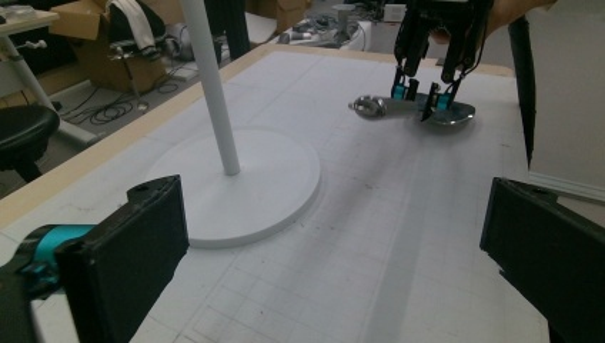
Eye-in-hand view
- Say the depth of pixel (535,252).
A: 2.9 inches B: 4.2 inches
- A: 2.9 inches
- For this image, determine the depth of pixel (194,219).
A: 12.3 inches B: 7.0 inches C: 37.8 inches D: 21.6 inches
- A: 12.3 inches
- Does the camera see pixel (550,179) at a greater distance than pixel (7,109)?
A: Yes B: No
- A: Yes
- Looking at this photo, what's the depth of pixel (283,119)?
A: 19.0 inches B: 4.9 inches C: 9.7 inches D: 2.5 inches
- A: 19.0 inches
- Which has the larger distance to the camera, pixel (173,55) or pixel (445,152)?
A: pixel (445,152) B: pixel (173,55)
- B: pixel (173,55)
